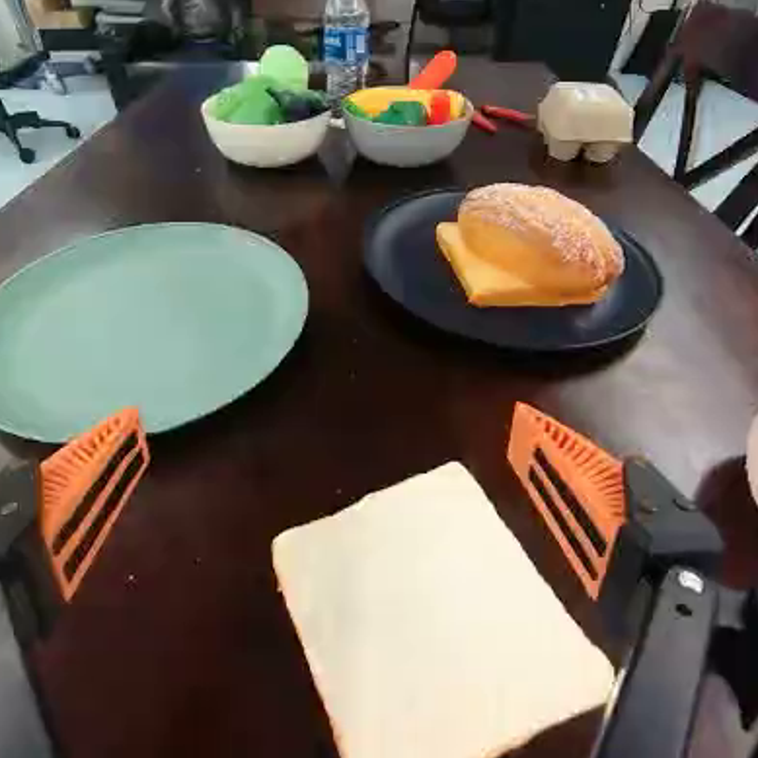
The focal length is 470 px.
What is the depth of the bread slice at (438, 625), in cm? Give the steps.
Real span ≈ 10.7 cm
Edge pixels: (314, 679), (541, 581)
Apparent span = √((541 - 314)² + (679 - 581)²) = 247 px
Depth = focal length · real span / apparent span = 470 · 10.7 / 247 = 20.4 cm
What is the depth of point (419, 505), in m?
0.237
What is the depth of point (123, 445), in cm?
16.3
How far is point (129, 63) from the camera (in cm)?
225.6
